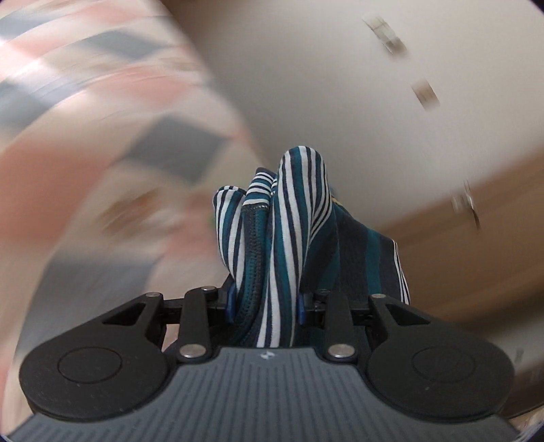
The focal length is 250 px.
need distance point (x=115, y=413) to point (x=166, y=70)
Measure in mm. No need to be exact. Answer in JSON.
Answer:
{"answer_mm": 510}
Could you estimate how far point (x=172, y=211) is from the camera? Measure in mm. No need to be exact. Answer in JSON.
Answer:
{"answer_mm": 317}
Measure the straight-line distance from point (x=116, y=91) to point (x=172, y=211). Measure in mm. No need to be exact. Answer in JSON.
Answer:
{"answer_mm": 207}
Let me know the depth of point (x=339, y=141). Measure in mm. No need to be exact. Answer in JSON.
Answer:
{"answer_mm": 1141}
